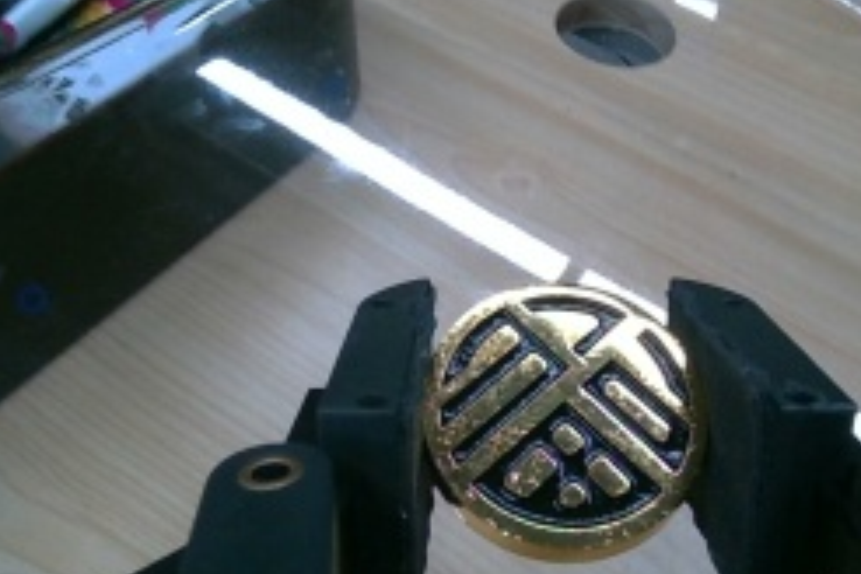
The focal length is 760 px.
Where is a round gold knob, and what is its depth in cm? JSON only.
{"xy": [561, 425], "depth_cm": 8.5}
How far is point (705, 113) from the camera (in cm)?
28.6
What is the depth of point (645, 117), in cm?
28.3
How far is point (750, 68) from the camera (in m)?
0.305
